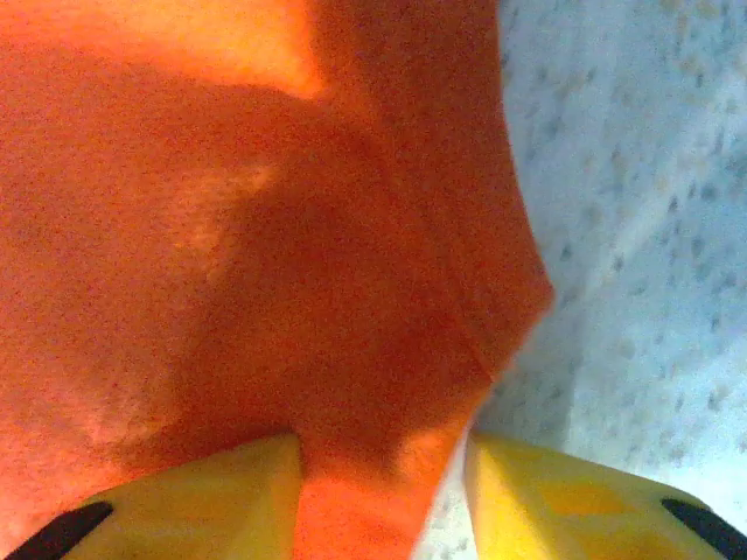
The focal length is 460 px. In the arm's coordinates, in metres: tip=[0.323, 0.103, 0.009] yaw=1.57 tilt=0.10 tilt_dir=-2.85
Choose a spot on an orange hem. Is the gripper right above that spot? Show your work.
Orange hem: at (385, 468)
Spot straight below the gripper: (382, 454)
Gap right in the image ≈ 0.000 m
Gap up in the image ≈ 0.001 m
Image right, in the arm's axes = (cos(yaw), sin(yaw)) = (cos(1.57), sin(1.57)) = (0.001, 1.000)
Image up, in the arm's axes = (-sin(yaw), cos(yaw)) = (-1.000, 0.001)
Move = gap right × image right + gap up × image up = 0.000 × (0.001, 1.000) + 0.001 × (-1.000, 0.001) = (-0.001, 0.000) m
Target = tip + move = (0.323, 0.103) + (-0.001, 0.000) = (0.322, 0.103) m
Distance to move = √((-0.001)² + 0.000²) = 0.001 m
Lined up (within 0.02 m)? 0.001 < 0.02, so yes
